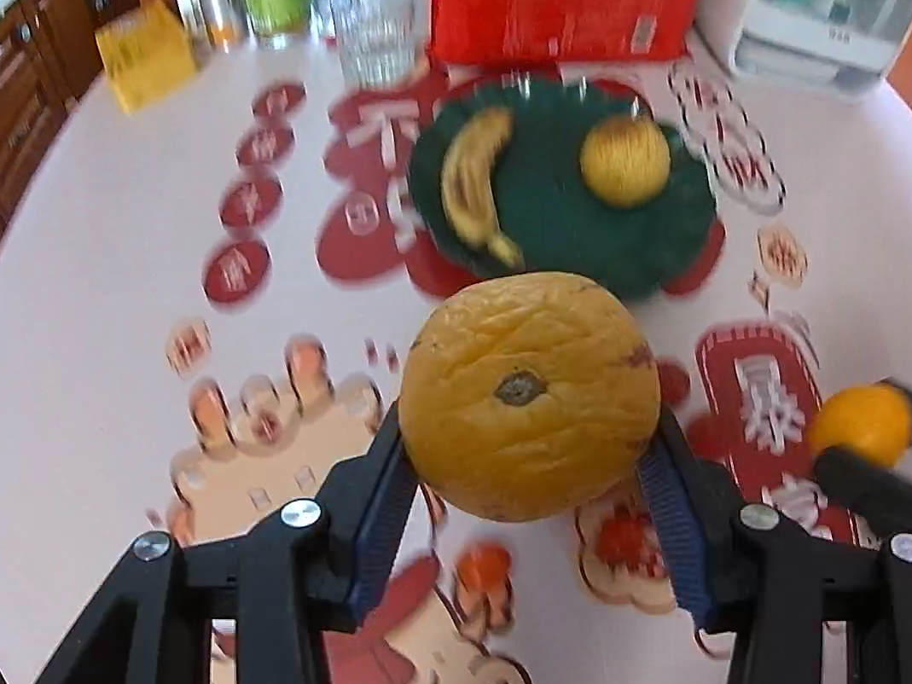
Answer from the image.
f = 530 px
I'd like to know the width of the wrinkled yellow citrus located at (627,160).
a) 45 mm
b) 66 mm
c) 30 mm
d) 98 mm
b
